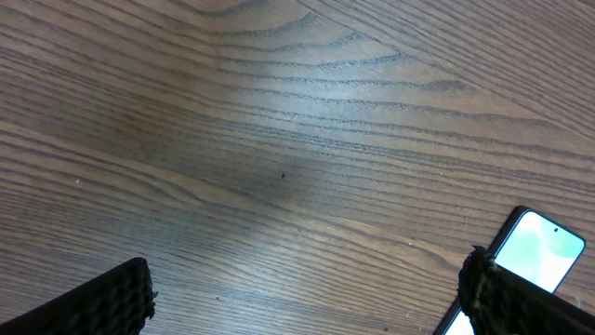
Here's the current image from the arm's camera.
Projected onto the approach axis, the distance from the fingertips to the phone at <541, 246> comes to 121 millimetres.
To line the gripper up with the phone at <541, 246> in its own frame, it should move 198 millimetres right and 92 millimetres down.
